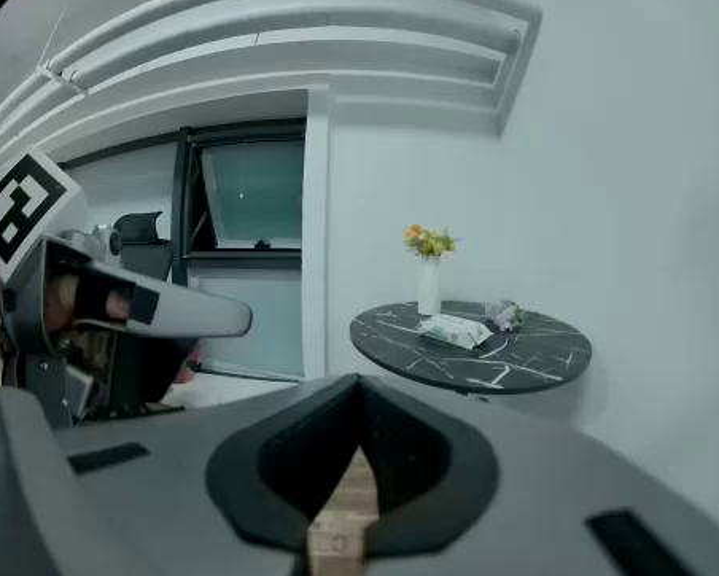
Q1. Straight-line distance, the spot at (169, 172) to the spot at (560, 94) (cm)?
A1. About 226.0 centimeters

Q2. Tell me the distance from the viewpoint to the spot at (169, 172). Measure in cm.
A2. About 131.2 centimeters

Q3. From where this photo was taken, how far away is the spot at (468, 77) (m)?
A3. About 1.006 meters

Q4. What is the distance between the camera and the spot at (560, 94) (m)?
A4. About 0.575 meters

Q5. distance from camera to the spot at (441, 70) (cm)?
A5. About 100.1 centimeters

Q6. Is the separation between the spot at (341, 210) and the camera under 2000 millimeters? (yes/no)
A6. Yes

